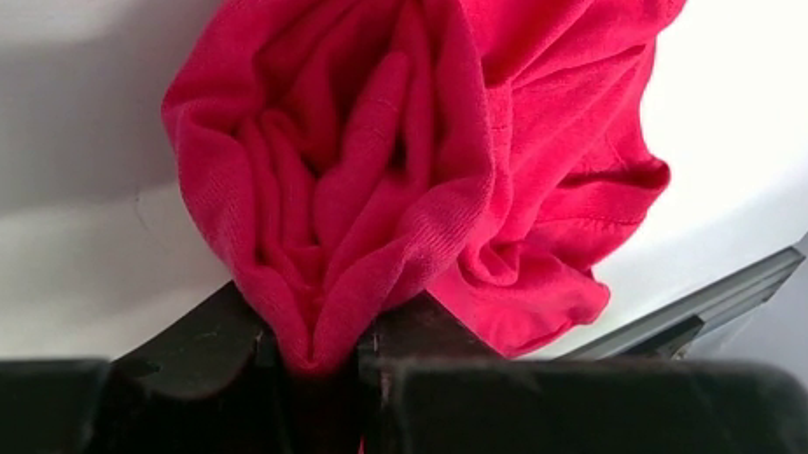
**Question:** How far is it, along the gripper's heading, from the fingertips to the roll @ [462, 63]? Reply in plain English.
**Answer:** Estimated 1.5 cm.

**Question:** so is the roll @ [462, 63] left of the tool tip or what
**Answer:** No.

